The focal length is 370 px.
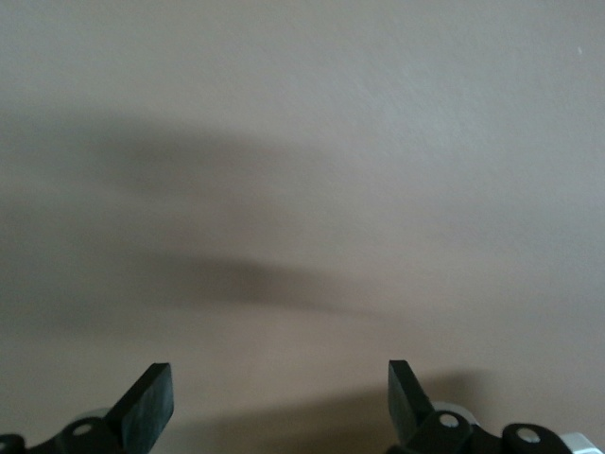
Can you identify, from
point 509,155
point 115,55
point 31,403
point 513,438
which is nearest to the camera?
point 513,438

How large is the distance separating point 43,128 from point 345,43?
18.1 cm

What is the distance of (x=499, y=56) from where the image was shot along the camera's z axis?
8.54 inches

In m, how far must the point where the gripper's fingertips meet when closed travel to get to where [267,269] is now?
0.089

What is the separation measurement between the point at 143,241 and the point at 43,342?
0.338ft

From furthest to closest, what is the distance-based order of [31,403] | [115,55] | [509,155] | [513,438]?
[31,403] > [509,155] > [115,55] > [513,438]

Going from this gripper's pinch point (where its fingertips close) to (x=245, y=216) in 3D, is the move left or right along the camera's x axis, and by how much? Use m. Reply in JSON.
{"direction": "left", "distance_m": 0.028}

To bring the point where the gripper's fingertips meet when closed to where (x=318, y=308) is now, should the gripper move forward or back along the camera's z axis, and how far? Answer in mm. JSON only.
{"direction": "forward", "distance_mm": 91}

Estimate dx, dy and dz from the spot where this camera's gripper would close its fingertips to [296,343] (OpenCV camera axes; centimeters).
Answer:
(0.4, 1.8, 9.8)

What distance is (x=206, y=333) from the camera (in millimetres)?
254

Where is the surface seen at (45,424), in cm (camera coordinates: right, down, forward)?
(-18.9, 14.1, 26.5)

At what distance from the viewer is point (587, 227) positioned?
0.253m

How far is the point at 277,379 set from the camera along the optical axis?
269 mm

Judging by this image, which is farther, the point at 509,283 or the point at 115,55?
the point at 509,283

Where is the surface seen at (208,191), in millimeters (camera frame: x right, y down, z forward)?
(-60, -24, 226)

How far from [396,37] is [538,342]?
0.244 m

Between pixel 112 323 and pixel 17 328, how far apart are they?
0.061 metres

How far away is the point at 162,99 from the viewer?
0.688ft

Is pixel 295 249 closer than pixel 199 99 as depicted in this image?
No

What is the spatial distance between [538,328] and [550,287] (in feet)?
0.113

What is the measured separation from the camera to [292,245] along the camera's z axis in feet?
0.789

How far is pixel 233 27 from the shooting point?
7.96 inches

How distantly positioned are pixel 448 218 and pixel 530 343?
0.127 meters

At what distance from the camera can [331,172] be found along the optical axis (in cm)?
22.9

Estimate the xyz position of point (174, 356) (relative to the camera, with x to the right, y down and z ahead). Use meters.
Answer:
(-0.093, 0.088, 0.257)

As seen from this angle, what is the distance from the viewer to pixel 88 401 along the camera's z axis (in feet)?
0.860

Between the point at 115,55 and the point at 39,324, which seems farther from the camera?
the point at 39,324
